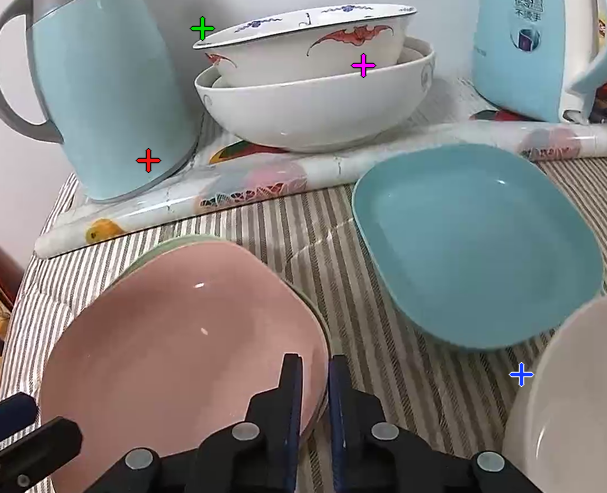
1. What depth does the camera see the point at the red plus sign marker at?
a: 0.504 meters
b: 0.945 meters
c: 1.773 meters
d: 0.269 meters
d: 0.269 meters
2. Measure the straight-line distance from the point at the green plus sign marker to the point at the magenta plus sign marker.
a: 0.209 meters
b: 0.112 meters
a: 0.209 meters
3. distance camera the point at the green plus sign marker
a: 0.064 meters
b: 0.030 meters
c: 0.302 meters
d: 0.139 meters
c: 0.302 meters
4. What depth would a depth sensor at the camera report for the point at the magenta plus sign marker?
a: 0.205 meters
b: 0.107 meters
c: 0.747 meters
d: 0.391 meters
a: 0.205 meters
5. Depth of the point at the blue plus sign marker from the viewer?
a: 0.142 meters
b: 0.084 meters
a: 0.142 meters
